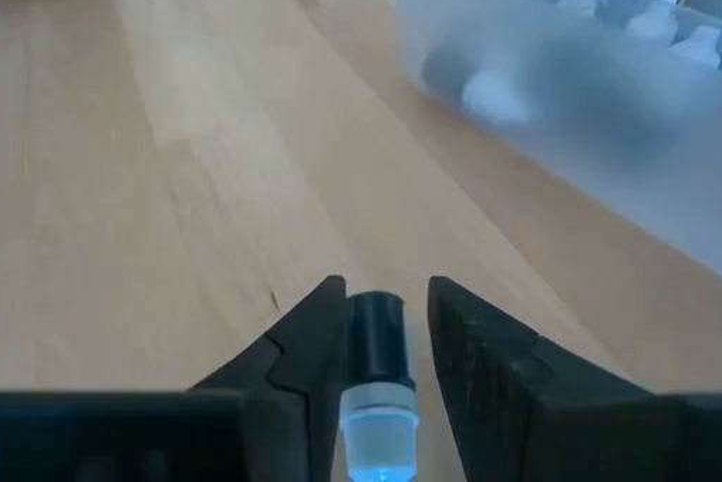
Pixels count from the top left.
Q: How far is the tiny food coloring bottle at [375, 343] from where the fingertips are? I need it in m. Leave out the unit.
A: 0.016
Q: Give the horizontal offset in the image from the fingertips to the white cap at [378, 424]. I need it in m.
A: 0.005 left
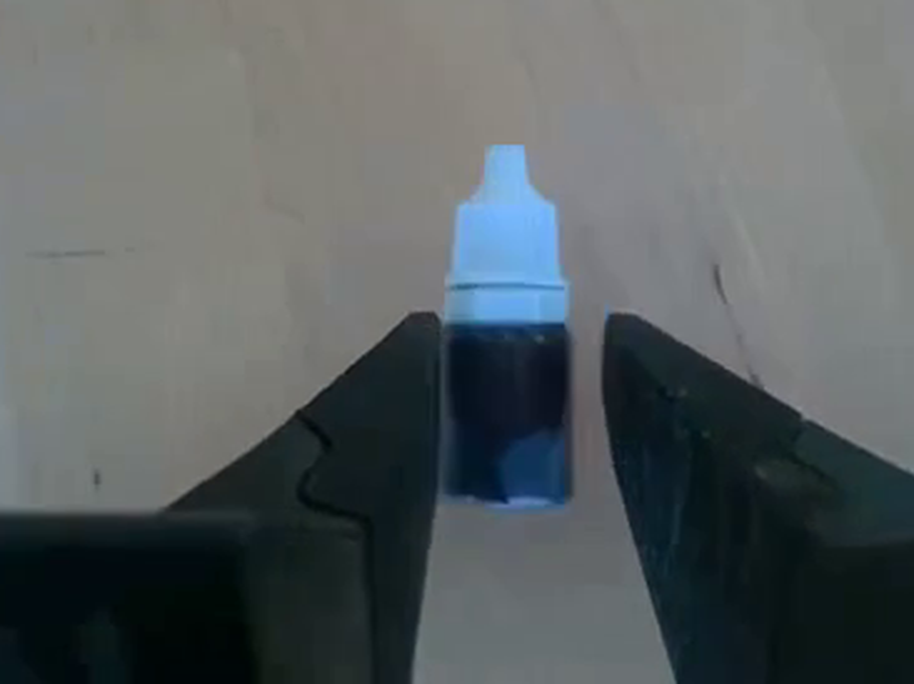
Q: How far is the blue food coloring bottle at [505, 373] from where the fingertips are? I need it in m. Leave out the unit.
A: 0.005
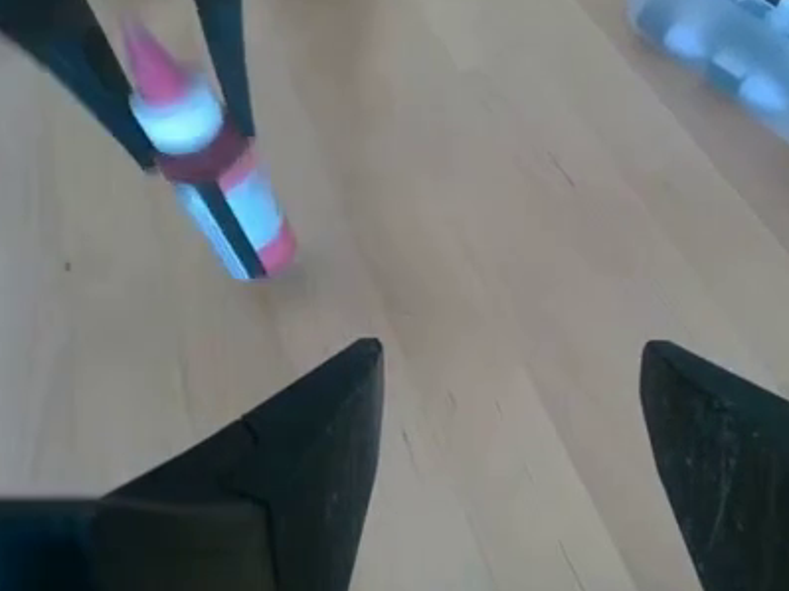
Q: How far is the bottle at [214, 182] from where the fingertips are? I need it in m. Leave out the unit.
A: 0.168
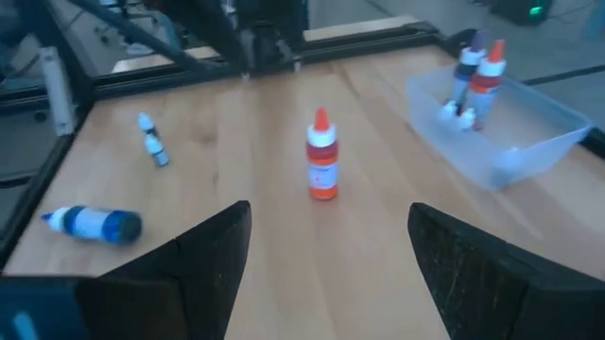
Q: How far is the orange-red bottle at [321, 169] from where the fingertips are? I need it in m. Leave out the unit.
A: 0.226
